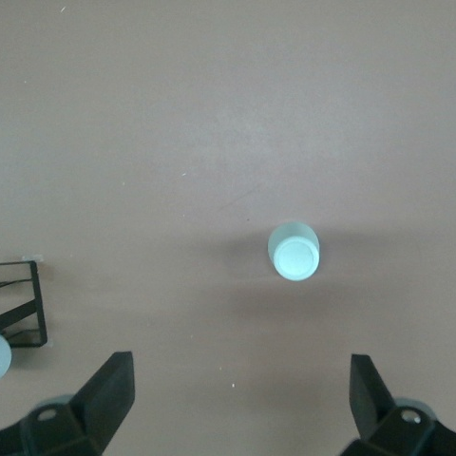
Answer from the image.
the light blue cup @ (294, 251) ahead of fingertips along the tool axis:
289 millimeters
the light blue cup @ (294, 251) sideways distance from gripper:
43 millimeters to the right
